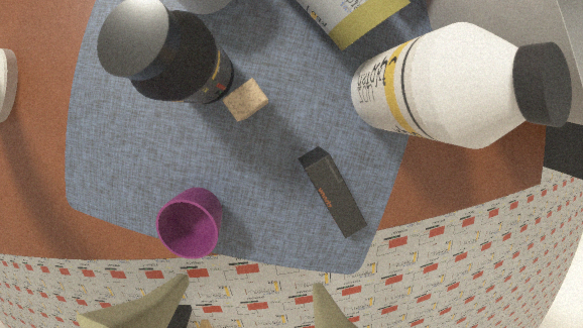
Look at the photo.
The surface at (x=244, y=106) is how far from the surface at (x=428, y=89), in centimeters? around 9.1 centimetres
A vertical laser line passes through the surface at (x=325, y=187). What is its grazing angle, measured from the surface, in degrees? around 90°
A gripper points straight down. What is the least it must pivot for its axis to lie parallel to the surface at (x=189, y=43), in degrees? around 23°
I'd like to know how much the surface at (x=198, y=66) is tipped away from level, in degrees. around 67°
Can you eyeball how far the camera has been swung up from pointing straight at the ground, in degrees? around 13°
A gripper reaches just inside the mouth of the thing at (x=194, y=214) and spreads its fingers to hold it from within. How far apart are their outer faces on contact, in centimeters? around 4.3 centimetres
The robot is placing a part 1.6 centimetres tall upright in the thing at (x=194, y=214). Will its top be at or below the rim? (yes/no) yes
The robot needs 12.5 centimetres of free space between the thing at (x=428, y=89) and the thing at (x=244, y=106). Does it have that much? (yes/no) no
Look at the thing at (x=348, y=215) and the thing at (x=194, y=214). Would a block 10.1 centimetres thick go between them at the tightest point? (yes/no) no
